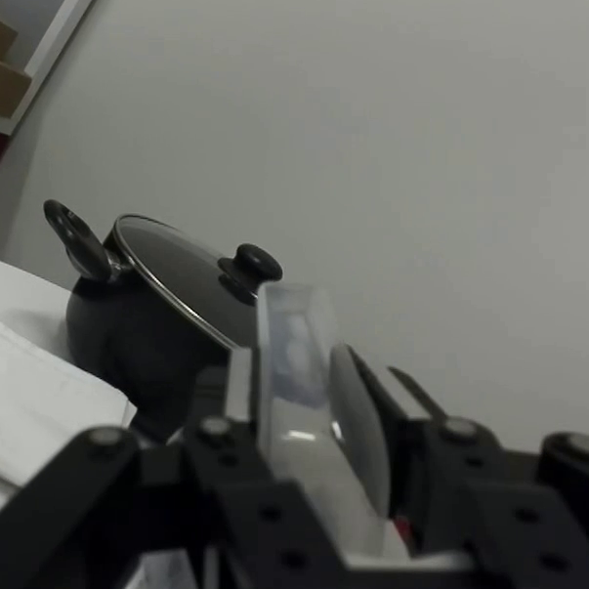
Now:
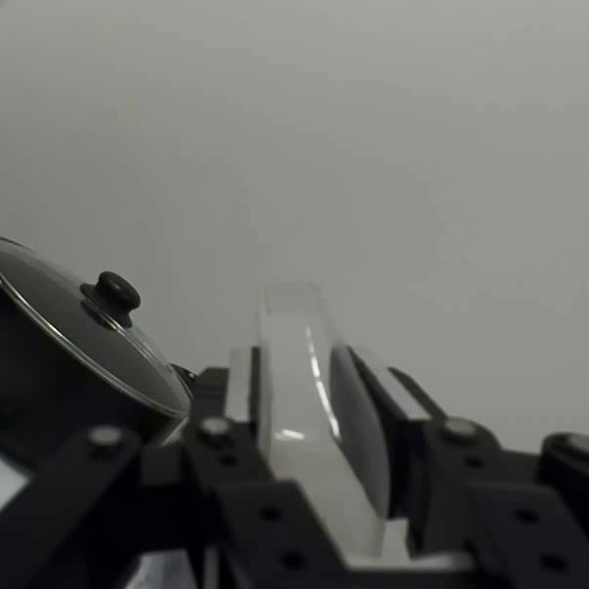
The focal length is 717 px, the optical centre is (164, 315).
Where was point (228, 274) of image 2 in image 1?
[378, 235]
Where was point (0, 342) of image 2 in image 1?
[135, 325]
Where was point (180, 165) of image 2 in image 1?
[321, 120]
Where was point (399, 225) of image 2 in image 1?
[581, 166]
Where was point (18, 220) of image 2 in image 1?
[157, 191]
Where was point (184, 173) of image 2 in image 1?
[326, 128]
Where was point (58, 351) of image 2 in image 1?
[193, 332]
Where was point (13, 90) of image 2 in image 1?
[145, 59]
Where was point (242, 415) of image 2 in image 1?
on the gripper
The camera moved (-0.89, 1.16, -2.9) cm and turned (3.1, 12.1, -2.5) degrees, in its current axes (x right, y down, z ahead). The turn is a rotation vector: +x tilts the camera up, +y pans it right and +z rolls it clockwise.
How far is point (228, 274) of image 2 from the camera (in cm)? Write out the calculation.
Same point in image 1: (378, 235)
Lens distortion: small
Without the rotation = (378, 235) rotated by (-3.1, -12.1, 2.5) degrees = (222, 282)
Shift in y = 282 − 274 = 8 px, too small to triangulate
Estimated depth ≈ 97.1 cm
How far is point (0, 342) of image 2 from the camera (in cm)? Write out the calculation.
Same point in image 1: (135, 325)
Lens distortion: small
Without the rotation = (135, 325) rotated by (-3.1, -12.1, 2.5) degrees = (-22, 360)
Shift in x = -22 − 0 = -22 px
Pixels from centre = -22 − 164 = -186 px
Depth = (focal length × move right − pixels from centre × move ahead) ÷ shift = (717 × (-0.89) − (-186) × (-2.9)) ÷ (-22) = (-638.13 − 539.4) ÷ (-22) = -1177.53 ÷ (-22) = 53.5 cm
